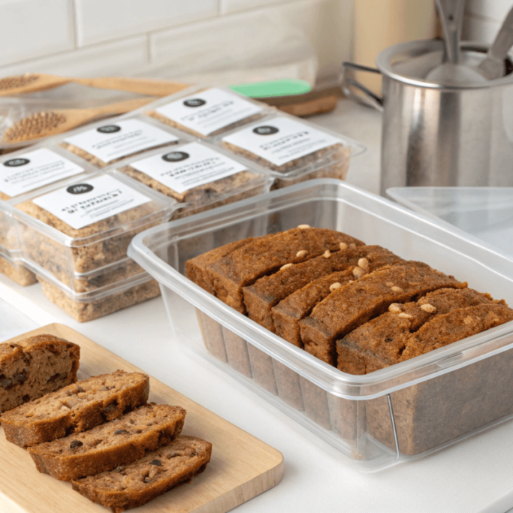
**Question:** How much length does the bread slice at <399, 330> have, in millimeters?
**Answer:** 93 millimetres

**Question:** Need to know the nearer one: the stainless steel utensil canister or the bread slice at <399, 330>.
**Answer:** the bread slice

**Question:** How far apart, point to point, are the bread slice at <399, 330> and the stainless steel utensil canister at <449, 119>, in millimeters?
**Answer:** 260 millimetres

